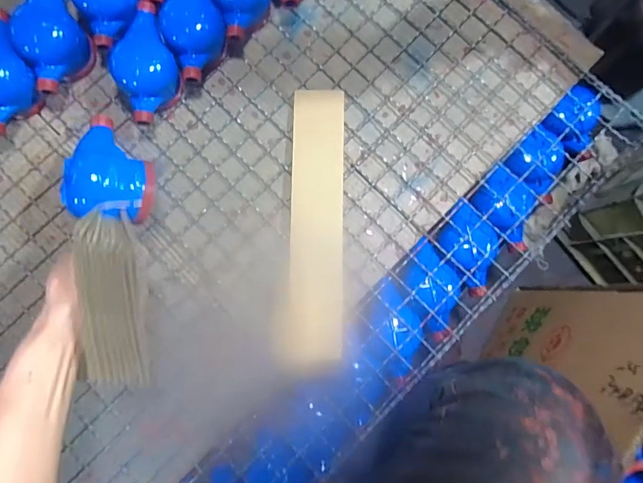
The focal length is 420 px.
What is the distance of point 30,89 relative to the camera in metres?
0.539

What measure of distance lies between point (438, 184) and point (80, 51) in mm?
519

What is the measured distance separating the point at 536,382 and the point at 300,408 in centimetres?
33.1

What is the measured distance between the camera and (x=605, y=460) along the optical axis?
0.284 metres

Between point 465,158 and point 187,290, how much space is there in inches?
16.84

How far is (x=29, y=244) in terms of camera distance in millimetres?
573

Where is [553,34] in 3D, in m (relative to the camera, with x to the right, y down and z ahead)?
(0.330, -0.293, 0.593)

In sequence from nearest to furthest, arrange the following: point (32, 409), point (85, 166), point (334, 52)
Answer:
1. point (32, 409)
2. point (85, 166)
3. point (334, 52)

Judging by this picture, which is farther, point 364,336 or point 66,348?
point 364,336

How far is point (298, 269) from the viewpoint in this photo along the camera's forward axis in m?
0.579

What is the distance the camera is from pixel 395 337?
0.561 meters

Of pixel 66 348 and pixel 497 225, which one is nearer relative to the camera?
pixel 66 348

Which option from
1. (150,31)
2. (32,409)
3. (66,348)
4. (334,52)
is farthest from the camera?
(334,52)

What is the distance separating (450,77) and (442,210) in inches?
7.64

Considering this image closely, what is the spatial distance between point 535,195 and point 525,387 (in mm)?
354

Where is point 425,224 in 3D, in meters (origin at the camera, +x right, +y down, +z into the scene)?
(0.144, -0.024, 0.583)

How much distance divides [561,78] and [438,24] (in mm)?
189

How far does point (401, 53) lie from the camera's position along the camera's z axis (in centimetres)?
60.2

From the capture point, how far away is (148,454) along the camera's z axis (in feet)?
1.819

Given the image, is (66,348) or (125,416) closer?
(66,348)

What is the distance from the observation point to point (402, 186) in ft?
1.931

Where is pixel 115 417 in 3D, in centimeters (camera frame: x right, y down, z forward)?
(-27.1, 23.2, 55.7)

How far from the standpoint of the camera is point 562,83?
585 millimetres
